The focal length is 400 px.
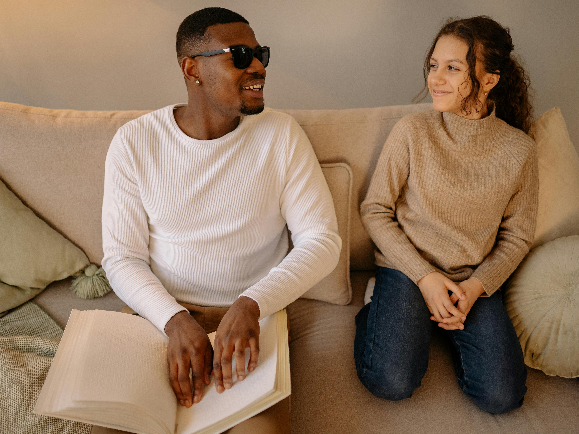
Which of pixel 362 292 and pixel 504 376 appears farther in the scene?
pixel 362 292

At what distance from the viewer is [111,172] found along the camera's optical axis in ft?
3.82

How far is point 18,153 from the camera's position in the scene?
1322 millimetres

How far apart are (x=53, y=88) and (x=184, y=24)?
107 cm

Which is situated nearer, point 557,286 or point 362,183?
point 557,286

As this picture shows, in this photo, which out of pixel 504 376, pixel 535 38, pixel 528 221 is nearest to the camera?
pixel 504 376

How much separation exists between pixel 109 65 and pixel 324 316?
4.78 ft

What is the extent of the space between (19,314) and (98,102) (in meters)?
1.06

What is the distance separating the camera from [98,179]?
52.7 inches

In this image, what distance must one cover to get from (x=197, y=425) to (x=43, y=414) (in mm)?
309

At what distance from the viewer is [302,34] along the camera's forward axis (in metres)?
1.81

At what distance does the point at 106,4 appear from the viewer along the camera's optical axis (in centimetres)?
173

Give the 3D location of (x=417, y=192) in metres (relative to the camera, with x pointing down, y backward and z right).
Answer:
(-0.08, -1.22, 0.39)

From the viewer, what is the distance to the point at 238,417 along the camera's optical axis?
86cm

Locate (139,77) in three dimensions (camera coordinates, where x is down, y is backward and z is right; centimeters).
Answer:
(-64, -188, -68)

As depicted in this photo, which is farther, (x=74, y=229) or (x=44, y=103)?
(x=44, y=103)

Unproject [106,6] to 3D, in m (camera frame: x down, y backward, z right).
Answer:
(-0.89, -1.73, -0.77)

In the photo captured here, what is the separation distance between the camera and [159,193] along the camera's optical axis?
1.15 m

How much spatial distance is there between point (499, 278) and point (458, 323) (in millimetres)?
188

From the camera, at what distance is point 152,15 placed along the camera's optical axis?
1.75m

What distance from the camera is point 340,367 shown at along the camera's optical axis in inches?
46.0

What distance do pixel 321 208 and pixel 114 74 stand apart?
4.19 feet

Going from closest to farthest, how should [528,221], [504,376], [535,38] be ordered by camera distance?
[504,376] → [528,221] → [535,38]
